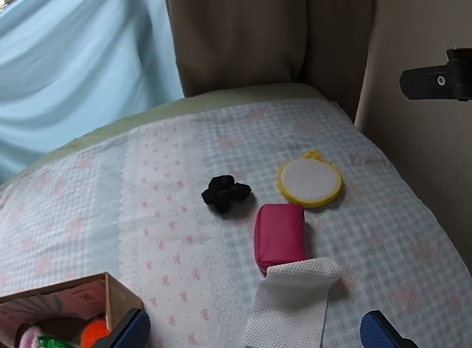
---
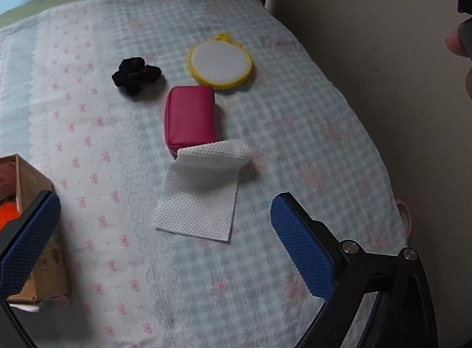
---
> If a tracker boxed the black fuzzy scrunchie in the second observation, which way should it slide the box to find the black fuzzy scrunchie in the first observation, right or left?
right
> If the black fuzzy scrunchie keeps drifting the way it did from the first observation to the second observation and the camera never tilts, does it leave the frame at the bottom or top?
top
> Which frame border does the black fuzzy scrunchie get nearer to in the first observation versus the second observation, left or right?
right
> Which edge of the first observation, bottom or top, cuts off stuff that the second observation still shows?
bottom
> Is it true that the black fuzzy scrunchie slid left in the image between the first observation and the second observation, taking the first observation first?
yes
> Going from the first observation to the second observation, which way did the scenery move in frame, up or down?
up
